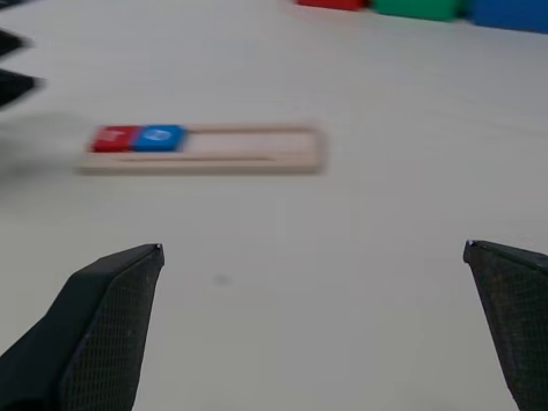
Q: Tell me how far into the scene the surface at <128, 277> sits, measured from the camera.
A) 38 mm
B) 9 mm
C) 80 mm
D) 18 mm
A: C) 80 mm
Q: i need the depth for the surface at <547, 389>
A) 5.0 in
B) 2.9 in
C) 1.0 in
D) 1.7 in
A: B) 2.9 in
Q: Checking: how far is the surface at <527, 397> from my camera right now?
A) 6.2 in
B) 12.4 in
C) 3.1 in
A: C) 3.1 in
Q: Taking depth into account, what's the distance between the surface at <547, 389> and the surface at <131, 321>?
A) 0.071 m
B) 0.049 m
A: A) 0.071 m
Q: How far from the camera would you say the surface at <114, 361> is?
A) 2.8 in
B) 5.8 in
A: A) 2.8 in
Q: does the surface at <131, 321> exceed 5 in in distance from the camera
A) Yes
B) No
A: B) No
